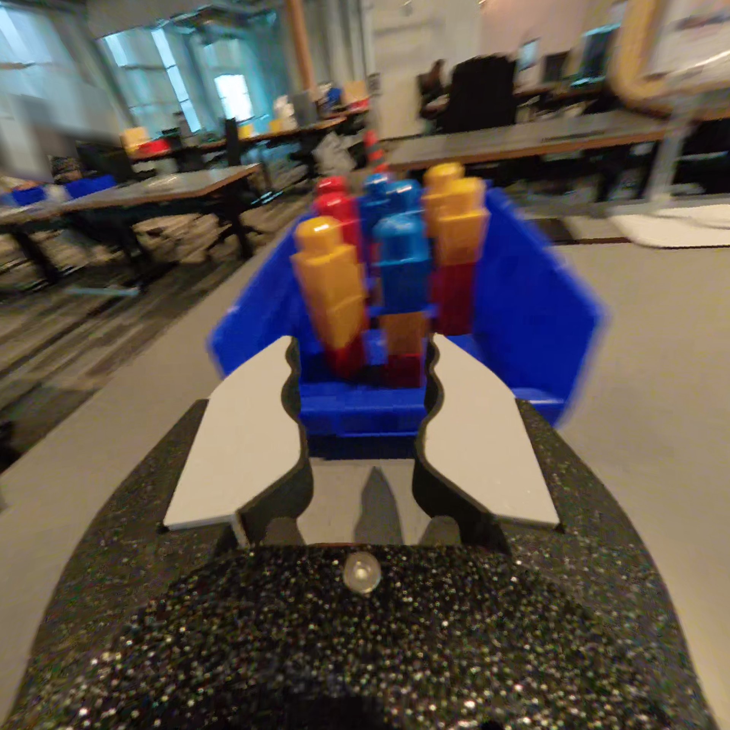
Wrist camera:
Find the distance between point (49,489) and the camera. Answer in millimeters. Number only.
242

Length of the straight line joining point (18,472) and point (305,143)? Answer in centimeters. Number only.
462.3

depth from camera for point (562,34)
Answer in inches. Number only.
189.0

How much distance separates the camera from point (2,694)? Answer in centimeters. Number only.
15.3

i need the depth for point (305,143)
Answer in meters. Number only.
3.853

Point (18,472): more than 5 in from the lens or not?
Yes

